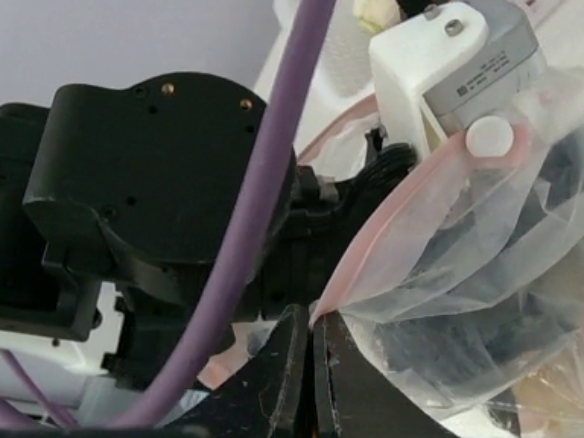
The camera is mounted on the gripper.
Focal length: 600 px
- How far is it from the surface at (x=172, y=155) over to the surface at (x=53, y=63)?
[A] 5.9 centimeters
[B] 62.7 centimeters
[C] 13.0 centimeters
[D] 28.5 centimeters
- B
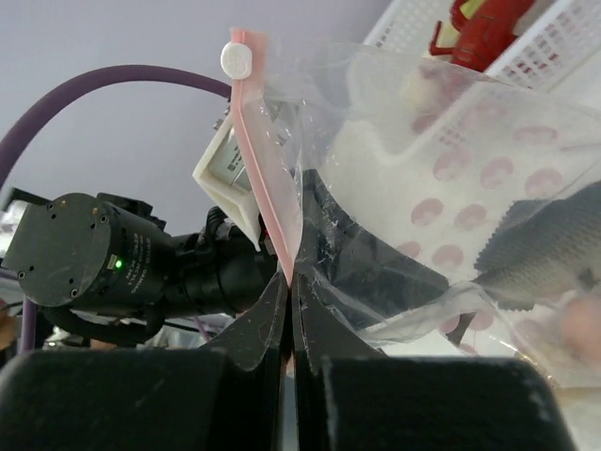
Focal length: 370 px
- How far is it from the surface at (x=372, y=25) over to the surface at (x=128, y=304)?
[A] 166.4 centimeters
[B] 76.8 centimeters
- B
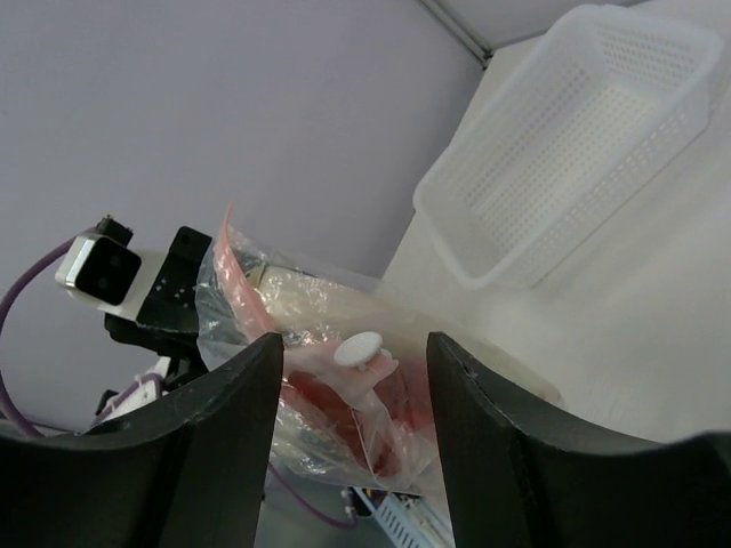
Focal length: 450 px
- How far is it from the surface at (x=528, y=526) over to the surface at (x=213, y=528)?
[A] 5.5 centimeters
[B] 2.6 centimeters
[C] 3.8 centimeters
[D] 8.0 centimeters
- A
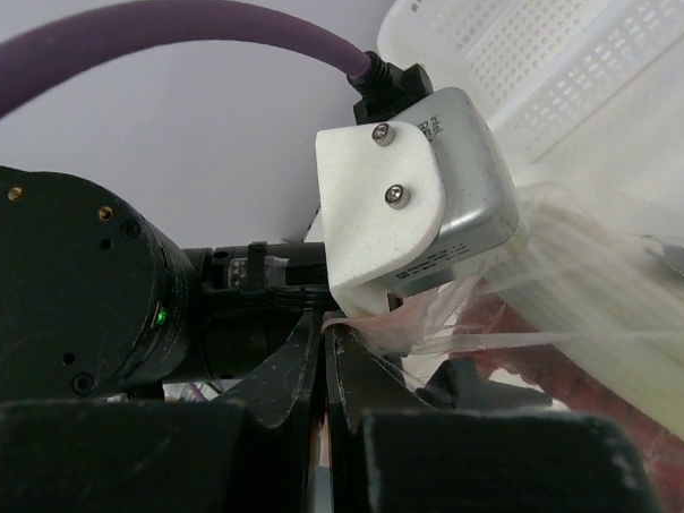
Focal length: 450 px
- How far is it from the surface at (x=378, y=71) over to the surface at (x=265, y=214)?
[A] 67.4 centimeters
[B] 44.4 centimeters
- A
